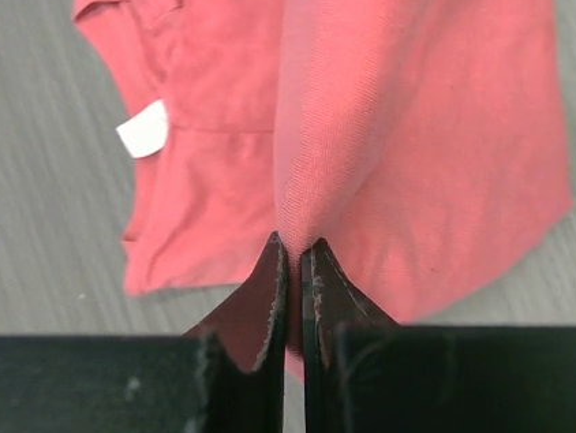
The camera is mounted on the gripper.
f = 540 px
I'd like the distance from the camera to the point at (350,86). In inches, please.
Estimated at 5.2in.
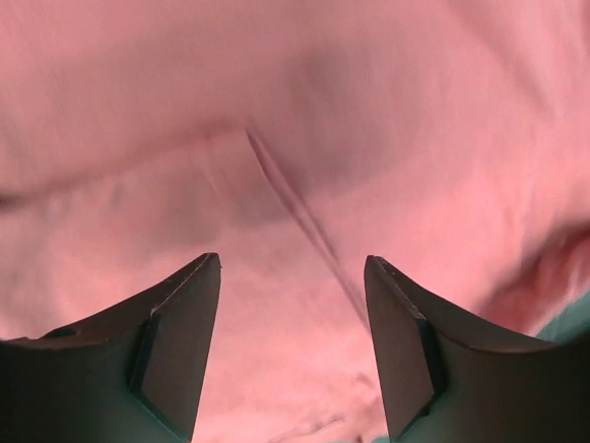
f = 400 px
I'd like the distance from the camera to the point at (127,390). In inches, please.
Estimated at 2.7in.
